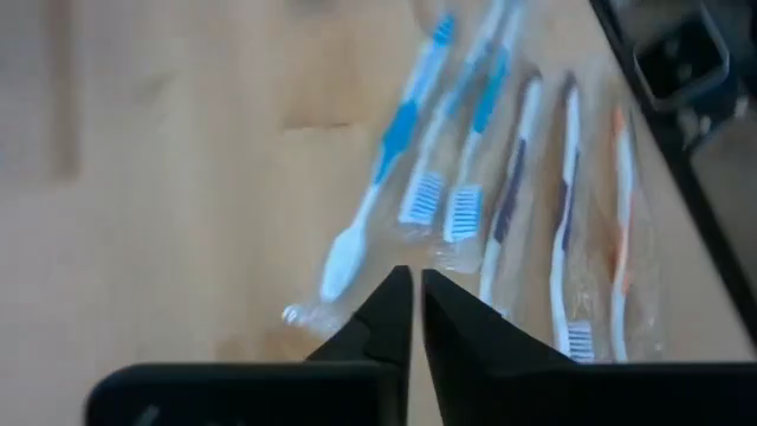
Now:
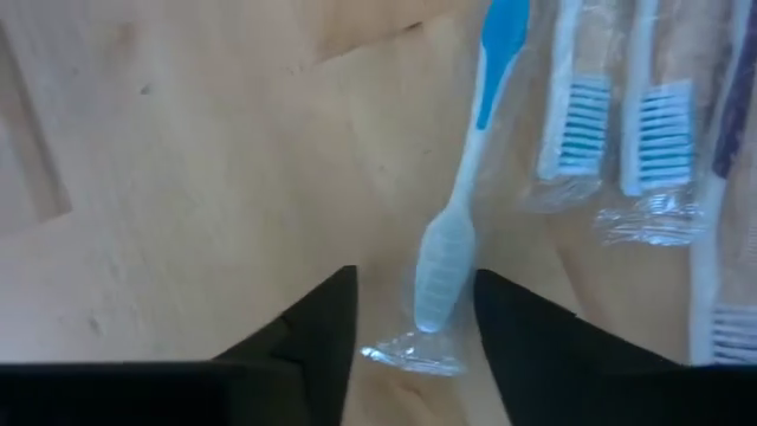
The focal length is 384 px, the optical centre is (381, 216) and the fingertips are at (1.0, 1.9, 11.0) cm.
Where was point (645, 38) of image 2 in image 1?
[466, 160]
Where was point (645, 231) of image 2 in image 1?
[454, 263]
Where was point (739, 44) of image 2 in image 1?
[510, 174]
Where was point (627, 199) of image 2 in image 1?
[445, 243]
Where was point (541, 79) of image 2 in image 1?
[408, 169]
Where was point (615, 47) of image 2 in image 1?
[450, 161]
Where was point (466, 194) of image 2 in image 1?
[363, 221]
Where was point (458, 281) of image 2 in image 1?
[348, 271]
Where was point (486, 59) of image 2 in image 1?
[384, 151]
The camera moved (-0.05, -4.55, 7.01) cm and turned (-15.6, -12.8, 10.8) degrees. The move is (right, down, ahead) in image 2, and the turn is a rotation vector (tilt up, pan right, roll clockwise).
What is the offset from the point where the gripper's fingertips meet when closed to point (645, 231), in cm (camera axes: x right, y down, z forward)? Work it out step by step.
In image 1: (454, 263)
Lens distortion: small
Corrected for the turn = (454, 263) rotated by (15.6, 12.8, -10.8) degrees = (548, 133)
Parallax in y = 133 − 231 = -98 px
Pixels from centre = 133 − 216 = -83 px
Depth = (focal length × move down − pixels from centre × move ahead) / parallax = (384 × (-4.55) − (-83) × 7.01) / (-98) = (-1747.2 − (-581.83)) / (-98) = -1165.37 / (-98) = 11.9 cm
Right of the camera = (x − centre x) × depth / focal length = (645 − 381) × 11.9 / 384 = 8.2 cm
Down from the camera = (y − centre y) × depth / focal length = (231 − 216) × 11.9 / 384 = 0.5 cm
Offset = (right, down, depth) − fingertips = (8.2, 0.5, 11.9) − (1.0, 1.9, 11.0) = (7.2, -1.4, 0.9) cm
If I closed now, would that point be between the fingertips? no
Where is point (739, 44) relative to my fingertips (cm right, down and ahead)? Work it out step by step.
In image 1: (510, 174)
Lens distortion: small
Corrected for the turn = (510, 174) rotated by (15.6, 12.8, -10.8) degrees = (608, 12)
Parallax in x = 608 − 739 = -131 px
Pixels from centre = 608 − 381 = 227 px
Depth = (focal length × move right − pixels from centre × move ahead) / parallax = (384 × (-0.05) − 227 × 7.01) / (-131) = (-19.2 − 1591.27) / (-131) = -1610.47 / (-131) = 12.3 cm
Right of the camera ≈ 11.6 cm
Down from the camera ≈ -5.6 cm
Offset = (right, down, depth) − fingertips = (11.6, -5.6, 12.3) − (1.0, 1.9, 11.0) = (10.6, -7.5, 1.3) cm
If I closed now, would that point be between the fingertips? no
